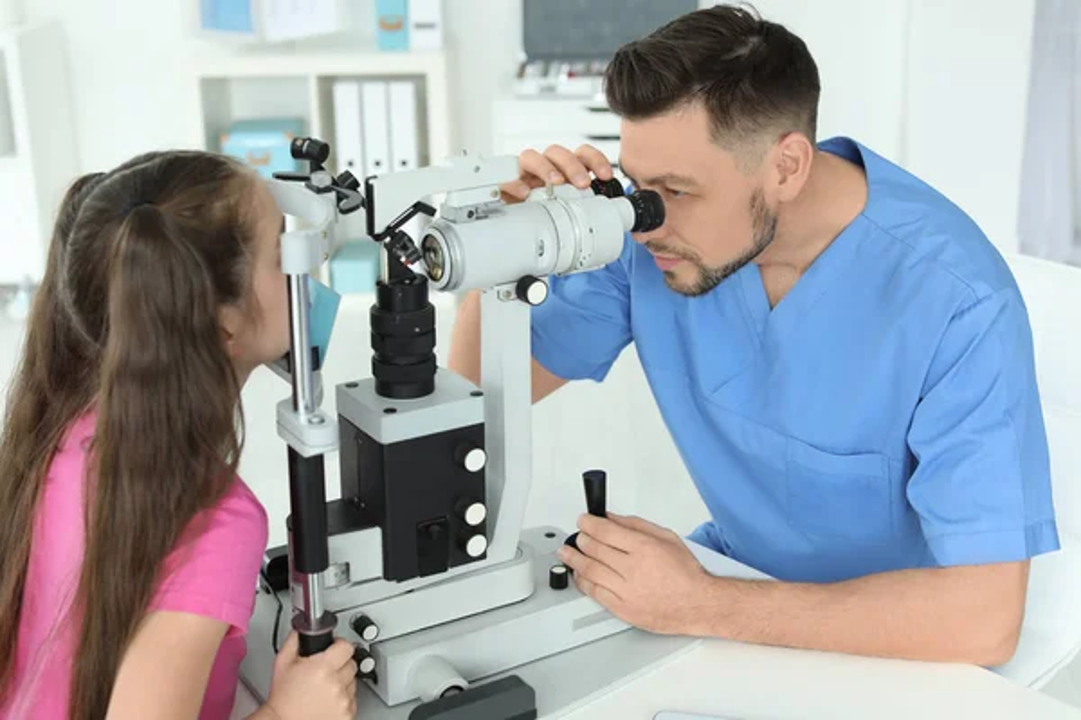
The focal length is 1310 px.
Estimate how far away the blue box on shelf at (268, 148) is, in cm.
402.7
